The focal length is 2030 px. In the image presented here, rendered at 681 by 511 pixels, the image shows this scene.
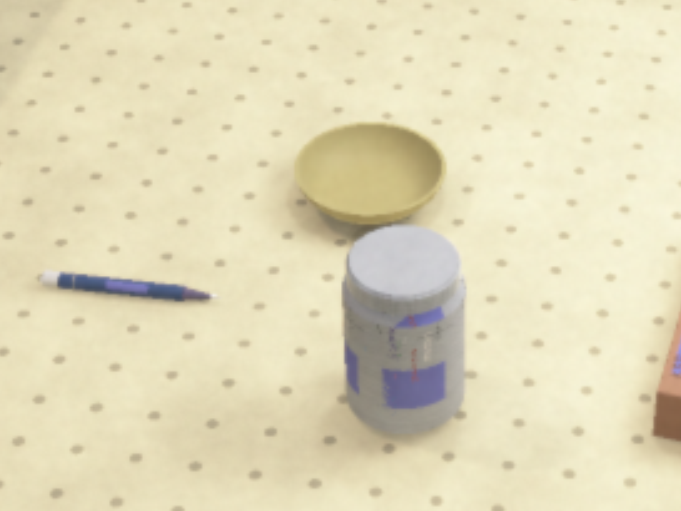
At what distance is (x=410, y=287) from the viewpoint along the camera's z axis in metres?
1.133

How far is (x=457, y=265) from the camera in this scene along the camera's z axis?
1.147 m

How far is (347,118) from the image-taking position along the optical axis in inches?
56.75

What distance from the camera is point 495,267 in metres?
1.313

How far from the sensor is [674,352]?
1.192 meters

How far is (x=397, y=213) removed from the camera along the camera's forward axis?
4.333 feet

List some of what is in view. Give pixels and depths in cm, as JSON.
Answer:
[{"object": "pen", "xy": [123, 287], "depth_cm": 129.7}, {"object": "jar", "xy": [405, 330], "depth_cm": 113.9}, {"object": "bowl", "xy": [370, 173], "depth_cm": 138.6}]

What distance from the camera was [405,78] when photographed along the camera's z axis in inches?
58.13

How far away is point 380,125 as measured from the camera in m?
1.392

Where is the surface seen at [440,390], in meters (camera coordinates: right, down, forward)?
(0.058, 0.078, 1.177)
